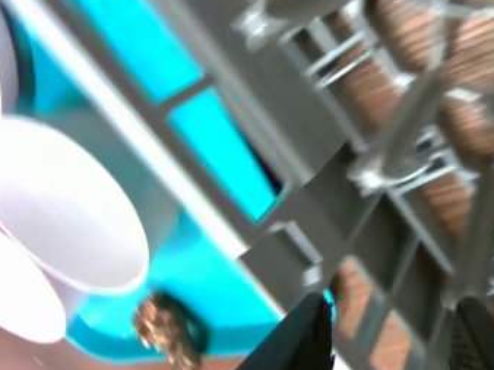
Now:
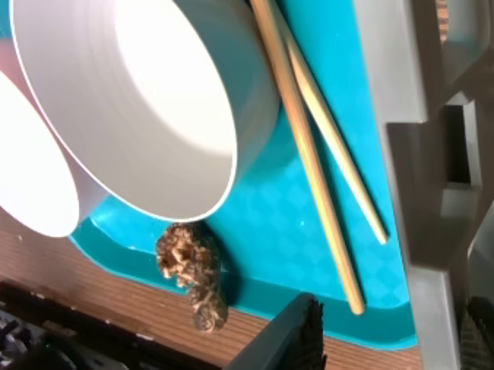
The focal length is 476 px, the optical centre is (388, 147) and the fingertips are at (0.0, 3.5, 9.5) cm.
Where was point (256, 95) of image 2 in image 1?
[152, 191]
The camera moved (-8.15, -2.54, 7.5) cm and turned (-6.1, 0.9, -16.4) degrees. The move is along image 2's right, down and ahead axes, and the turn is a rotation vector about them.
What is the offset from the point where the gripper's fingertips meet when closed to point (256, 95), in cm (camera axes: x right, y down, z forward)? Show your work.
Same point in image 1: (152, 191)
Lens distortion: small
Corrected for the turn = (152, 191) rotated by (6.1, -0.9, 16.4) degrees = (146, 71)
Shift in x = 146 - 256 = -110 px
Pixels from centre = 146 - 388 = -242 px
Depth = (focal length · move right - pixels from centre · move ahead) / shift = (476 · (-8.15) - (-242) · 7.5) / (-110) = (-3879.4 - (-1815)) / (-110) = -2064.4 / (-110) = 18.8 cm
Right of the camera = (x - centre x) · depth / focal length = (256 - 388) · 18.8 / 476 = -5.2 cm
Down from the camera = (y - centre y) · depth / focal length = (95 - 147) · 18.8 / 476 = -2.1 cm
From the fingertips = (right, down, depth) - fingertips = (-5.2, -2.1, 18.8) - (0.0, 3.5, 9.5) = (-5.2, -5.6, 9.3) cm
If I closed now, would that point be between the fingertips? no
